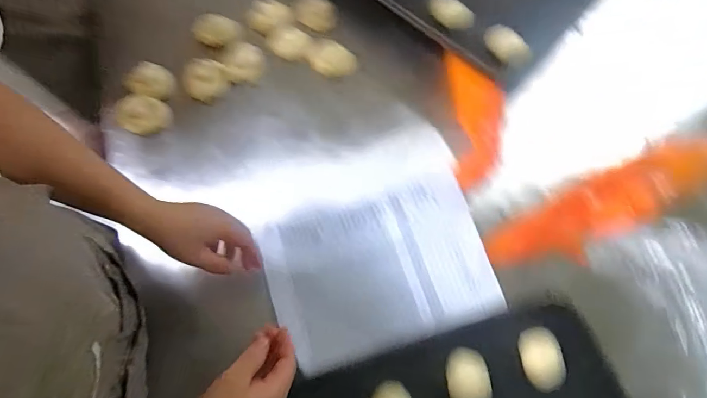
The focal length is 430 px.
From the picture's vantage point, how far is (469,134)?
25.73 inches

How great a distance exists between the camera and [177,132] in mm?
641

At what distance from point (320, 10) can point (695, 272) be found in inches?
26.26

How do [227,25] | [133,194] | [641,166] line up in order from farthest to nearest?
1. [227,25]
2. [641,166]
3. [133,194]

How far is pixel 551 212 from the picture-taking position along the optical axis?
644 millimetres

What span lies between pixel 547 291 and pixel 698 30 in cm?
69.5

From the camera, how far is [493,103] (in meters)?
0.647

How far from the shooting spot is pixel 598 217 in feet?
2.025

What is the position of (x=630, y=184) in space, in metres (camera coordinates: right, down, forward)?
(0.397, -0.021, 0.614)

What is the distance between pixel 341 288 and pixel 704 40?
3.010 ft

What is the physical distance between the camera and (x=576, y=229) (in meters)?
0.624

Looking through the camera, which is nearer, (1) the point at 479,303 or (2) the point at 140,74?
(1) the point at 479,303

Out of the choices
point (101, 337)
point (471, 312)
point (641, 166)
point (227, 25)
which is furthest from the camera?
point (227, 25)

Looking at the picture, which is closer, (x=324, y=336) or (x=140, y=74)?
(x=324, y=336)

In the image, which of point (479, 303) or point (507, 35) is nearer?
point (479, 303)

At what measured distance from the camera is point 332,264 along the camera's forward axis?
1.947 ft

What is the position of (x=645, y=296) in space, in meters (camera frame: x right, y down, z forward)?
(0.390, 0.129, 0.570)

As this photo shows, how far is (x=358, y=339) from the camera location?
55.5 centimetres

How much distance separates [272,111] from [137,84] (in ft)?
0.669

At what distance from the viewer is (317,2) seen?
71.2 centimetres

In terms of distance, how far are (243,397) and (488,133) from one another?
48.4 centimetres

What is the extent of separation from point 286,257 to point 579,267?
41.7cm

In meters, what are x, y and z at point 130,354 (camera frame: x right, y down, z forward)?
(-0.230, 0.159, 0.440)
